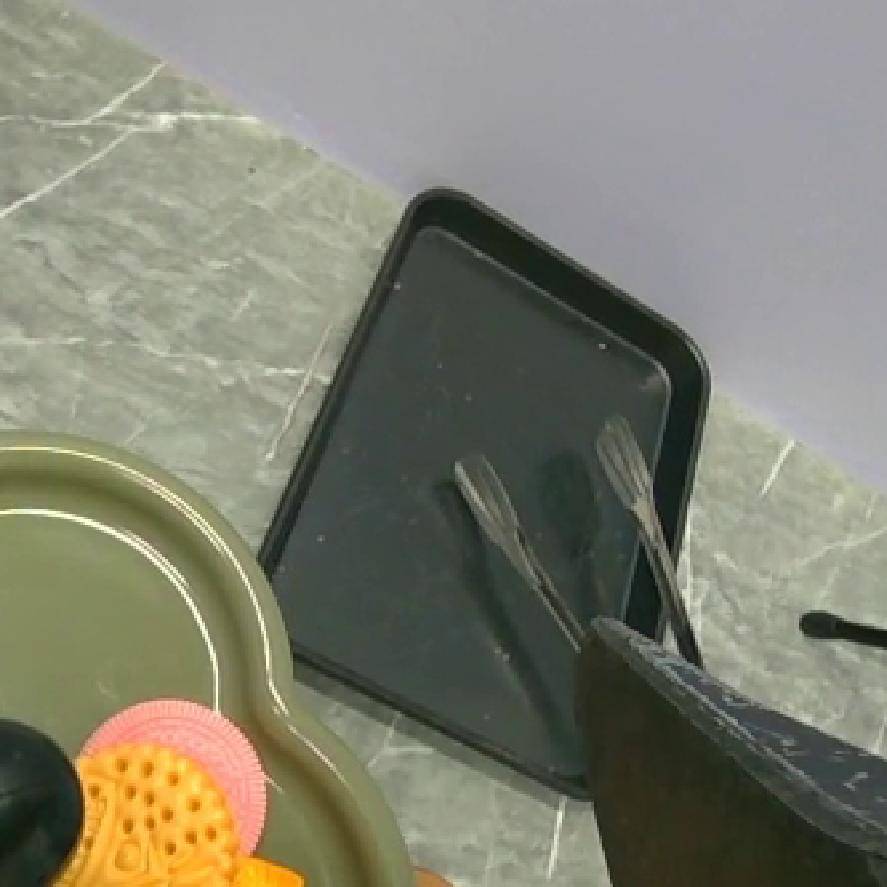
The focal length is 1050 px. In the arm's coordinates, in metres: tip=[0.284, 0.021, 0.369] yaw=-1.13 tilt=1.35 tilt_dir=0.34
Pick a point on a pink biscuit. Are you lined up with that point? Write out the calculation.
Pink biscuit: pixel (187, 728)
Spot straight below the gripper: (126, 749)
Offset right in the picture ≈ 0.015 m
Offset up in the picture ≈ 0.008 m
Picture right, in the arm's axes = (cos(yaw), sin(yaw)) = (cos(-1.13), sin(-1.13)) = (0.427, -0.904)
Picture up, in the arm's axes = (-sin(yaw), cos(yaw)) = (0.904, 0.427)
Move = offset right × picture right + offset up × picture up = 0.015 × (0.427, -0.904) + 0.008 × (0.904, 0.427) = (0.014, -0.010) m
New position = tip + move = (0.284, 0.021) + (0.014, -0.010) = (0.298, 0.011) m
Distance to move = √(0.014² + (-0.010)²) = 0.017 m
Lined up (within 0.02 m)? 0.017 < 0.02, so yes
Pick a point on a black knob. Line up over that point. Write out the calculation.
Black knob: pixel (9, 829)
Spot straight below the gripper: (126, 749)
Offset right in the picture ≈ -0.029 m
Offset up in the picture ≈ -0.026 m
Picture right, in the arm's axes = (cos(yaw), sin(yaw)) = (cos(-1.13), sin(-1.13)) = (0.427, -0.904)
Picture up, in the arm's axes = (-sin(yaw), cos(yaw)) = (0.904, 0.427)
Move = offset right × picture right + offset up × picture up = -0.029 × (0.427, -0.904) + (-0.026) × (0.904, 0.427) = (-0.036, 0.015) m
New position = tip + move = (0.284, 0.021) + (-0.036, 0.015) = (0.248, 0.036) m
Distance to move = √((-0.036)² + 0.015²) = 0.039 m
Lined up before the move (within 0.02 m)? 0.039 ≥ 0.02, so no
